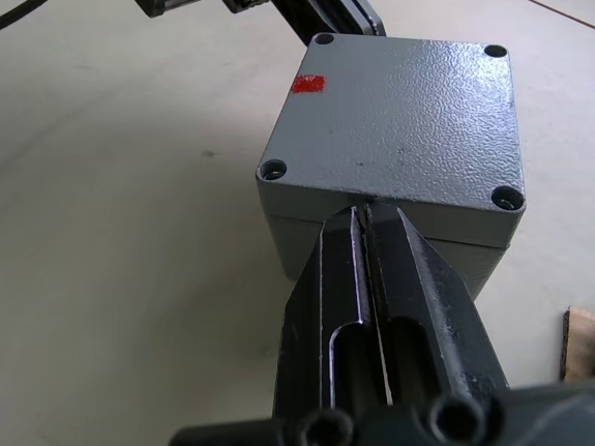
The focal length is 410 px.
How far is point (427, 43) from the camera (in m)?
0.134
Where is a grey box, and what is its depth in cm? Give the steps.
Position in the image: (406, 122)
Edge pixels: (265, 149), (522, 174)
Span in pixels = sqrt((522 - 265)**2 + (174 - 149)**2) = 258 px
Real span ~ 6.5 cm
Depth = focal length * real span / span in pixels = 410 * 6.5 / 258 = 10.3 cm
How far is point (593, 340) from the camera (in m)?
0.131
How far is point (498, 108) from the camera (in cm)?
11.3
